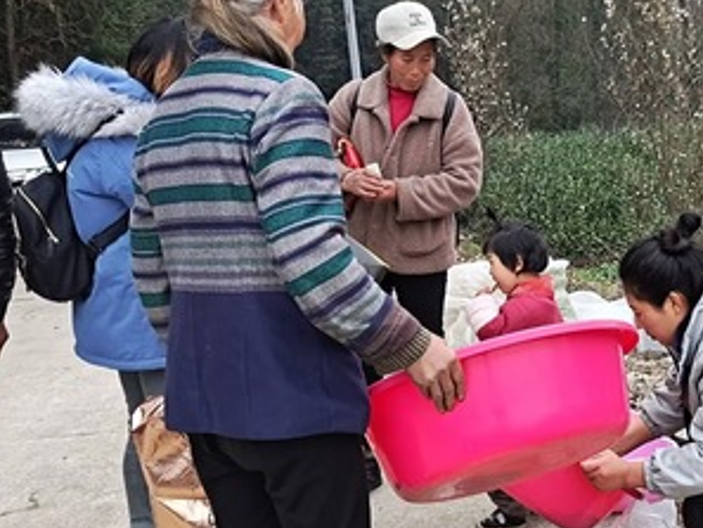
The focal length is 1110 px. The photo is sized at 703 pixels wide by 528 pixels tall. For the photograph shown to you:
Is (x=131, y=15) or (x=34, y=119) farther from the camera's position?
(x=131, y=15)

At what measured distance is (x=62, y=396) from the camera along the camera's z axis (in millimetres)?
6240

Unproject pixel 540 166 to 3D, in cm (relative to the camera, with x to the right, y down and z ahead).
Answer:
(203, -104, 1176)

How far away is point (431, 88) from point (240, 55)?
5.93 ft

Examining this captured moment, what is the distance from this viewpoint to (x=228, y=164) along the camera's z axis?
1.96 m

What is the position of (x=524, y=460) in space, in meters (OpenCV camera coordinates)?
(0.38, 0.44, 2.43)

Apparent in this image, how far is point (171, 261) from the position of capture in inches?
82.1

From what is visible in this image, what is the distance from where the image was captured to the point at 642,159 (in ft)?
31.5

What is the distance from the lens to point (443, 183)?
3.60m

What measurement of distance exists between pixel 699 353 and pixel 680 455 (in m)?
0.26

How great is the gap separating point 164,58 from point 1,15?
16.4 metres

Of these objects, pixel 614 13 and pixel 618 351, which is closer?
pixel 618 351

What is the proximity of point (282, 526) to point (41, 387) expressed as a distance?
4.71 metres

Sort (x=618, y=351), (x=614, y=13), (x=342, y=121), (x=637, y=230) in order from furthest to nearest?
(x=614, y=13) → (x=637, y=230) → (x=342, y=121) → (x=618, y=351)

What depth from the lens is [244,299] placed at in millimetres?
1982

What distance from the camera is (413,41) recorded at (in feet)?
11.5

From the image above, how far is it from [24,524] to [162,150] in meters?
2.62

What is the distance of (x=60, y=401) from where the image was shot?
6.14 m

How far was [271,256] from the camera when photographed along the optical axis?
195cm

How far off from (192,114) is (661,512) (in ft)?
6.06

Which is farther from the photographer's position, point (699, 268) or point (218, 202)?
point (699, 268)

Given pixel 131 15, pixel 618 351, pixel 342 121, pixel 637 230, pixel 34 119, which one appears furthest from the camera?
pixel 131 15

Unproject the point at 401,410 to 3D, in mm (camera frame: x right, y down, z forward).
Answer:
(104, 300, 2280)
